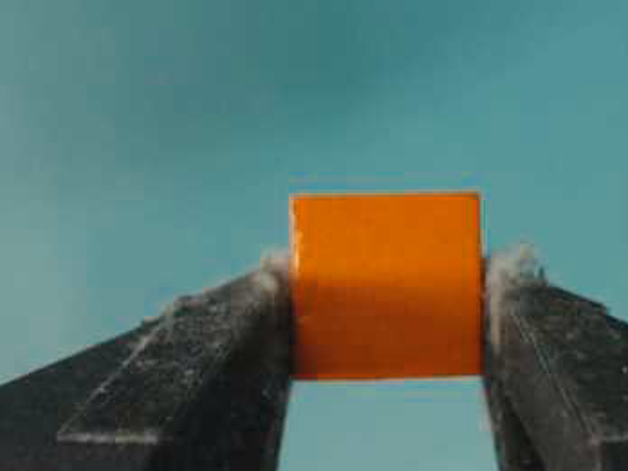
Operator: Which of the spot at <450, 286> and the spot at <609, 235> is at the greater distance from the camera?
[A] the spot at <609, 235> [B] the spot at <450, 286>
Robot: A
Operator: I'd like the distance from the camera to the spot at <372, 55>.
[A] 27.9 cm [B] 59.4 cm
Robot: A
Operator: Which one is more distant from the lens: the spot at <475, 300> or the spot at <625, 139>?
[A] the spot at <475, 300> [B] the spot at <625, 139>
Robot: B
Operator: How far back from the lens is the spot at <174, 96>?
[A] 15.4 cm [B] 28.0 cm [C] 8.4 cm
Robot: B
